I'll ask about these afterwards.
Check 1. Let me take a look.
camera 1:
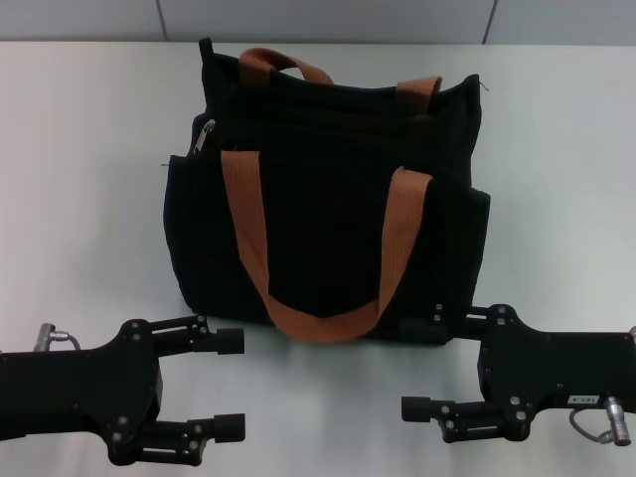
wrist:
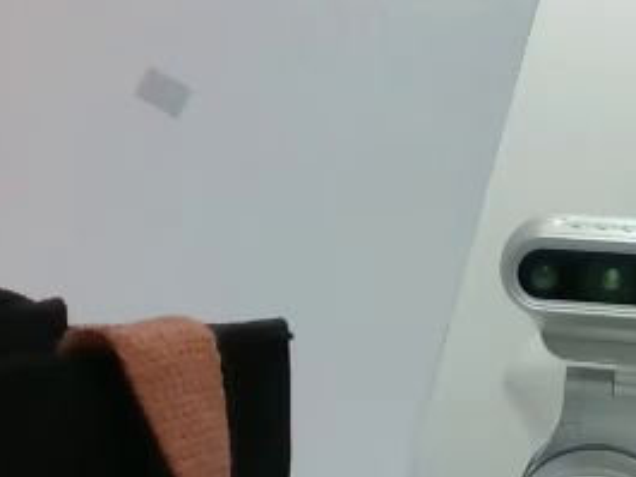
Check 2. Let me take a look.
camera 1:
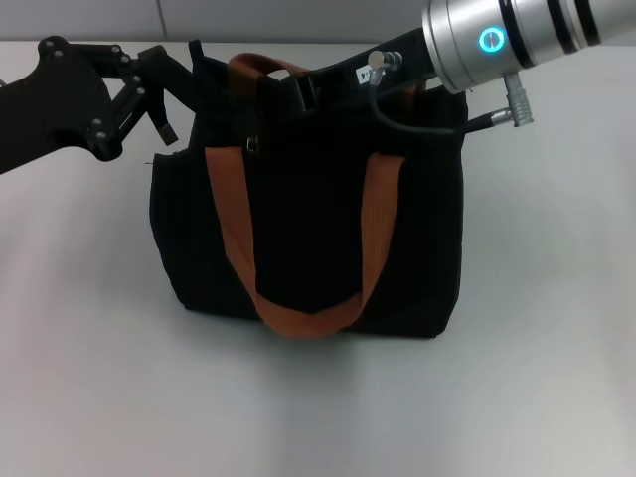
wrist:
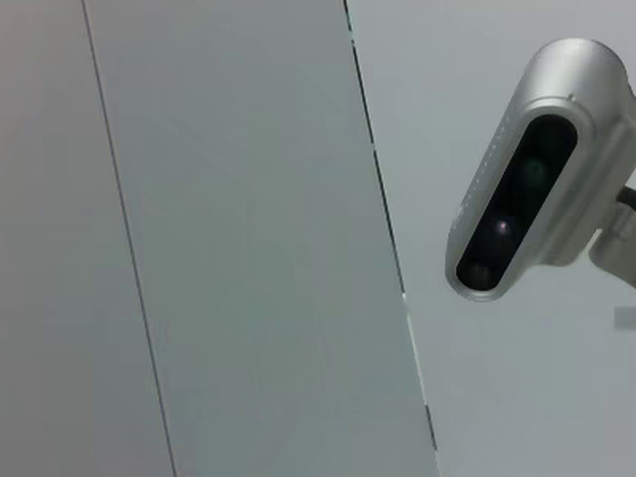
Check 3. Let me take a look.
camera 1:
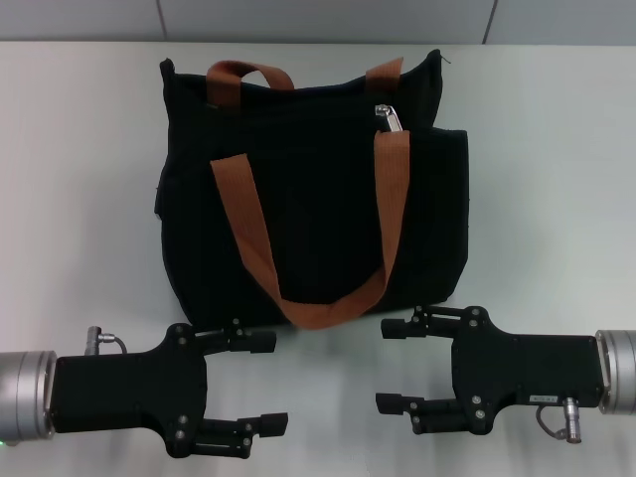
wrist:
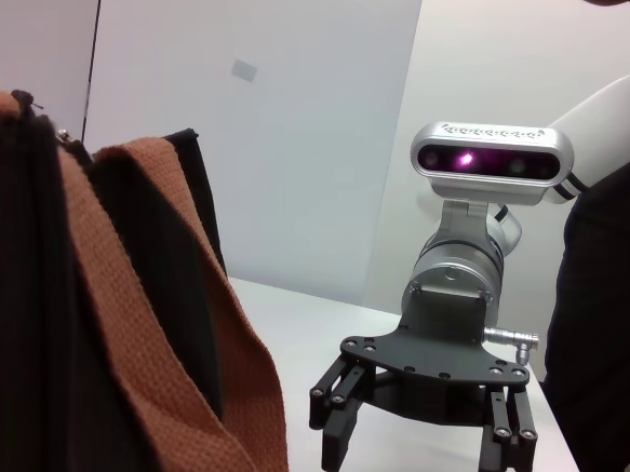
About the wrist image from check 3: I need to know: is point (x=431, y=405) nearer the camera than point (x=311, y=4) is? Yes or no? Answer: Yes
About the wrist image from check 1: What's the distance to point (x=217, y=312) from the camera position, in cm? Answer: 89.4
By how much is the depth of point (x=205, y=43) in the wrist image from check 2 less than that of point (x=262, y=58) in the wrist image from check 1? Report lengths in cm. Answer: 14.2
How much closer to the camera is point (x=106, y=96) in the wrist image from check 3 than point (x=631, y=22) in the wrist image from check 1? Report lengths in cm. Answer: 69.0
